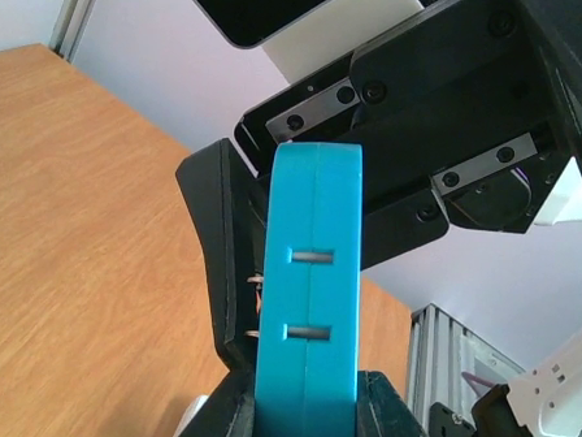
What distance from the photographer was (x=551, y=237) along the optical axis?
0.75 m

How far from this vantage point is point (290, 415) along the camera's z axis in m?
0.08

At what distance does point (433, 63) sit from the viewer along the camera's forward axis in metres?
0.15

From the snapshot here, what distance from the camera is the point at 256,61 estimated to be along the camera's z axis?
742mm

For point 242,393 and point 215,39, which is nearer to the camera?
point 242,393

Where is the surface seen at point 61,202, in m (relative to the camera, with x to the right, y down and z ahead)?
(-0.252, -0.018, 0.563)

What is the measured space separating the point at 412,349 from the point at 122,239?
1.459 ft

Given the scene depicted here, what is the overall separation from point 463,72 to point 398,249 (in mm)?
63

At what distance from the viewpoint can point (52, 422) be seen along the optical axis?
399 millimetres

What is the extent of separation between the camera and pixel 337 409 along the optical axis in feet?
0.27

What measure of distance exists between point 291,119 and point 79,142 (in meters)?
0.55

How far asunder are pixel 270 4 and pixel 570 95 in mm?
82

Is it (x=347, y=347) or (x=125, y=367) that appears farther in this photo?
(x=125, y=367)

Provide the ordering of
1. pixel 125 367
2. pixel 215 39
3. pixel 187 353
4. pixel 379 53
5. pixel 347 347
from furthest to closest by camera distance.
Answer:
pixel 215 39 > pixel 187 353 > pixel 125 367 > pixel 379 53 > pixel 347 347

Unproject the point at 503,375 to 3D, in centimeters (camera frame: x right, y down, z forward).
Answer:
(34.6, 25.5, 81.7)

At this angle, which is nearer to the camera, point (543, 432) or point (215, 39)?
point (543, 432)

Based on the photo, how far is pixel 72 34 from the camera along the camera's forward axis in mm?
787

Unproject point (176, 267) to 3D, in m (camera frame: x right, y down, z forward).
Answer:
(-0.132, 0.056, 0.590)

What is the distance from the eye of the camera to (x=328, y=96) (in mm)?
165

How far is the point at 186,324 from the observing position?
1.775ft

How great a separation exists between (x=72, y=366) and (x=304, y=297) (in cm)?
41.8

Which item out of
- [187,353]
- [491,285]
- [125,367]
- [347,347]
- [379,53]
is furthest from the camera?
[491,285]

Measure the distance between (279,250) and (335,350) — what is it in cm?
1.9
